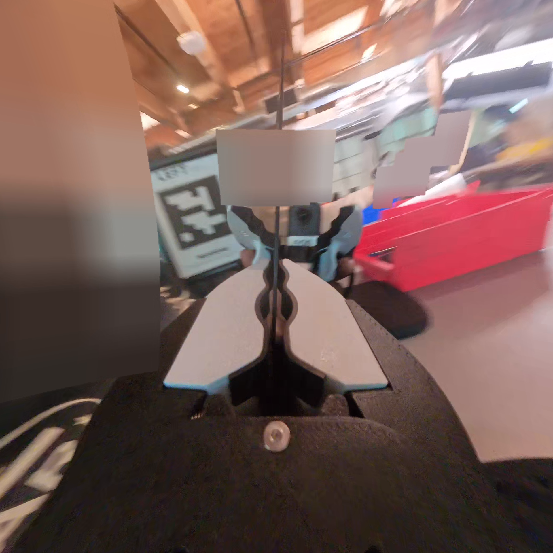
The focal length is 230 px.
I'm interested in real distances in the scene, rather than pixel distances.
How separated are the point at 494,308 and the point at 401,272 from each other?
128 mm

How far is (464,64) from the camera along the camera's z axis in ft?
2.164

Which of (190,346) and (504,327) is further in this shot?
(504,327)

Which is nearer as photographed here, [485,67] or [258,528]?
[258,528]

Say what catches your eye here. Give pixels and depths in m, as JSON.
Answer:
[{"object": "red bin", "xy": [448, 239], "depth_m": 0.379}, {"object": "plate", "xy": [276, 236], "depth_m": 0.141}, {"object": "grey table", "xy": [478, 344], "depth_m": 0.257}, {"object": "black round mat", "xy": [389, 311], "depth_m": 0.338}, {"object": "black-and-white marker board", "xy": [194, 215], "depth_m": 0.582}]

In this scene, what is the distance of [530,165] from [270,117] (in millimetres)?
3741

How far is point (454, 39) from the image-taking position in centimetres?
368.8

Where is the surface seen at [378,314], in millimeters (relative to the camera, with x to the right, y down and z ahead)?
(149, 55, 339)

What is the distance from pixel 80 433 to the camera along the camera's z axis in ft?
0.546

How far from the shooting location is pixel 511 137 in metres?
2.145

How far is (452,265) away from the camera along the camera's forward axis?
0.401 metres

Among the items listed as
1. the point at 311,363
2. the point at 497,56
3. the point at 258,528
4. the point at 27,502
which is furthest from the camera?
the point at 497,56

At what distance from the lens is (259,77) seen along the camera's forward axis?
419.8cm

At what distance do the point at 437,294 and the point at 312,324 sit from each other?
0.383m

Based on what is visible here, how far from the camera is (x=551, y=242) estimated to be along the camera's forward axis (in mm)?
423

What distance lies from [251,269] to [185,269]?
53.3 cm

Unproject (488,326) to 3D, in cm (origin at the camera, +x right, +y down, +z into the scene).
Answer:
(25.3, 5.9, 27.7)

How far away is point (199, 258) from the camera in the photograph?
599 millimetres
